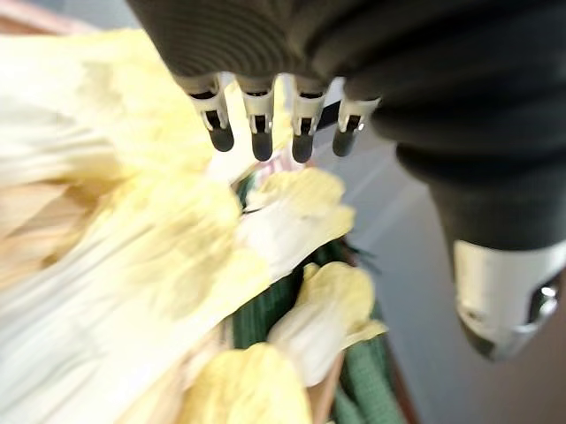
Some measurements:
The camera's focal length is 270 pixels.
Query: What's the straight distance from the spot at [479, 254] over to the spot at [30, 314]?
(A) 0.072 metres
(B) 0.129 metres
Result: (B)
Query: What's the camera depth reading for the spot at [28, 189]?
(A) 0.228 metres
(B) 0.370 metres
(C) 0.087 metres
(D) 0.140 metres
Result: (C)
Query: Find the distance between the spot at [105, 388] and the camera.
(A) 0.078 metres
(B) 0.052 metres
Result: (A)
Query: Verify: the spot at [483, 222] has smaller depth from the camera than the spot at [149, 345].
(A) Yes
(B) No
Result: (A)
Query: How far apart, point to point, are the spot at [149, 345] and the spot at [105, 388]? In m, please.
Result: 0.015 metres.
Query: Estimate the camera's range to the spot at [30, 314].
(A) 0.041 metres
(B) 0.012 metres
(C) 0.022 metres
(D) 0.075 metres
Result: (D)
Query: Judging from the image, how far is the spot at [177, 70] from the spot at [483, 222]?
(A) 0.090 metres
(B) 0.043 metres
Result: (A)
